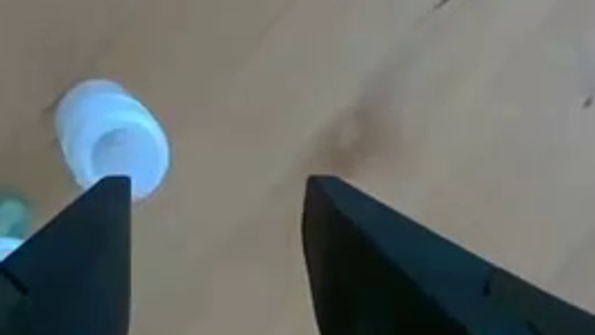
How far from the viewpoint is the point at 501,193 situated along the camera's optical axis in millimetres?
371

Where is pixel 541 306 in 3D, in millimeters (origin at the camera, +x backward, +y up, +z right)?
(-72, -12, 21)

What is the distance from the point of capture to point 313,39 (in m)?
0.313

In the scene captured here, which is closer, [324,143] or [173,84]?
[173,84]

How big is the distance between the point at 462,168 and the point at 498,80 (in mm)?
43

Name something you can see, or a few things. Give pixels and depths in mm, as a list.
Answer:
- white-topped bottle (105,134): 228 mm

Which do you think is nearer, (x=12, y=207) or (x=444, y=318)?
(x=444, y=318)

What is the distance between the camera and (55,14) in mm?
267

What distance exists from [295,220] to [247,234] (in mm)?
22

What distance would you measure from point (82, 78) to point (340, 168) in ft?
0.397

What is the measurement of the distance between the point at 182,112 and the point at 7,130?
7.1 cm

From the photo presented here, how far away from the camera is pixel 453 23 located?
337 millimetres

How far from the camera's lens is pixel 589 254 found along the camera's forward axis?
1.316ft

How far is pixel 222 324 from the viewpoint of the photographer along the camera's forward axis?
331 millimetres

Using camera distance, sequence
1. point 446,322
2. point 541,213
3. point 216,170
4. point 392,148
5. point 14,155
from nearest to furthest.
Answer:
point 446,322, point 14,155, point 216,170, point 392,148, point 541,213

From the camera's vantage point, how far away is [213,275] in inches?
12.71

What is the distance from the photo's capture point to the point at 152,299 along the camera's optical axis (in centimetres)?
31.5

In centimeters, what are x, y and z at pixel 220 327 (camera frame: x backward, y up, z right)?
(-33.1, -7.0, -3.5)
